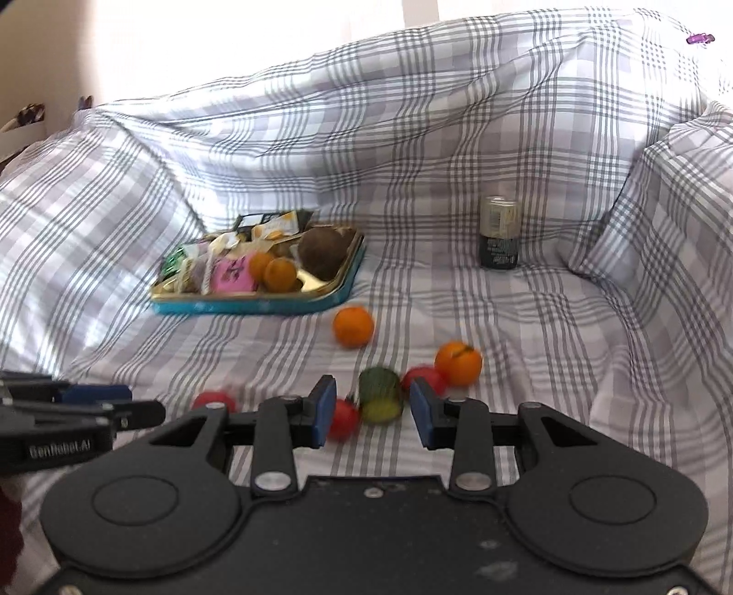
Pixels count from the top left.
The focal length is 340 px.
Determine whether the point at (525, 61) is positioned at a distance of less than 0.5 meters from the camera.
Yes
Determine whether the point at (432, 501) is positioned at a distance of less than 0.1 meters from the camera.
Yes
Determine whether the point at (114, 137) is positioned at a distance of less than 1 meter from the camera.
Yes
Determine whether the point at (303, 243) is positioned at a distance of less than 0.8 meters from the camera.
Yes
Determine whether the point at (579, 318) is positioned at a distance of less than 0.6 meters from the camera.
Yes
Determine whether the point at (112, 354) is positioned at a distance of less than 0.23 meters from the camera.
No
